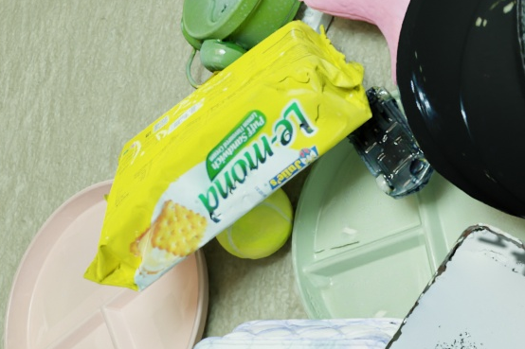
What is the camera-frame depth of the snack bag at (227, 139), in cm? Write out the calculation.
Edge pixels: (84, 275), (360, 64)
True span across the line of sight ~ 26.8 cm
Span in pixels = sqrt((360 - 84)**2 + (275 - 64)**2) = 347 px
Focal length ~ 870 px
Depth = focal length * true span / span in pixels = 870 * 26.8 / 347 = 67.2 cm
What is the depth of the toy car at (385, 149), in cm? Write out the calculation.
Edge pixels: (366, 90), (420, 189)
True span across the line of sight ~ 8.4 cm
Span in pixels = sqrt((420 - 366)**2 + (189 - 90)**2) = 113 px
Depth = focal length * true span / span in pixels = 870 * 8.4 / 113 = 64.7 cm
